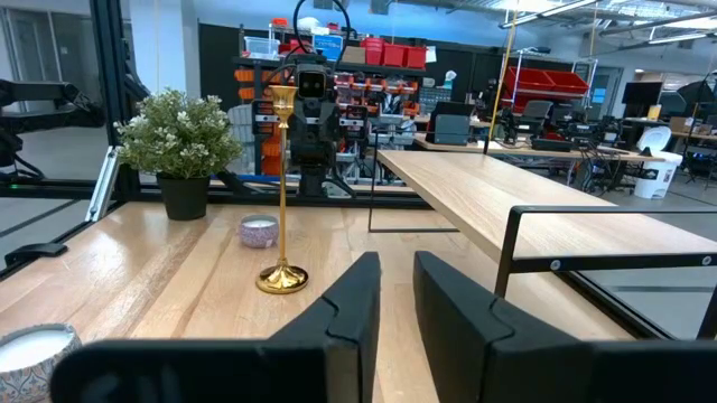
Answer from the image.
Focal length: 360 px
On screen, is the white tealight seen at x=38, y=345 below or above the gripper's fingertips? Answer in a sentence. In the picture, the white tealight seen at x=38, y=345 is below the gripper's fingertips.
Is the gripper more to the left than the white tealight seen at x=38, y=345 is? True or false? False.
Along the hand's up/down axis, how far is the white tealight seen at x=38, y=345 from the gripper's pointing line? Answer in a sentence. That's 15.3 centimetres down, gripper frame.
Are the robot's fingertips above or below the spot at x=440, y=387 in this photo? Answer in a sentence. The robot's fingertips appear above the spot at x=440, y=387 in the photo.
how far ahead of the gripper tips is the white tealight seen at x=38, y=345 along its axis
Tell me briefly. 13.3 centimetres ahead.
